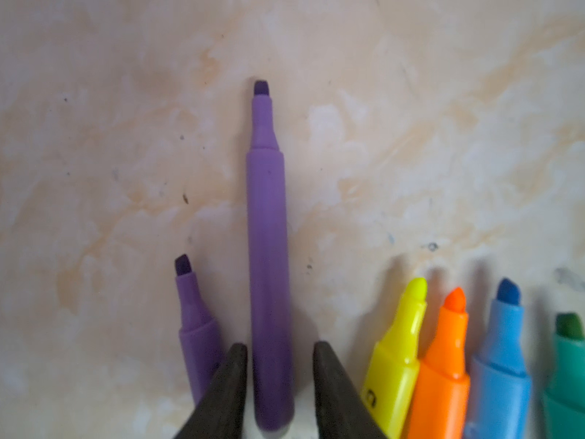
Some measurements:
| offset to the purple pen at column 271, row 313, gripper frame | left by 0.003 metres; up by 0.018 metres; forward by 0.003 metres |
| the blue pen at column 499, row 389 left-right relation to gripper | right |
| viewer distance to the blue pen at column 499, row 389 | 0.077 metres |
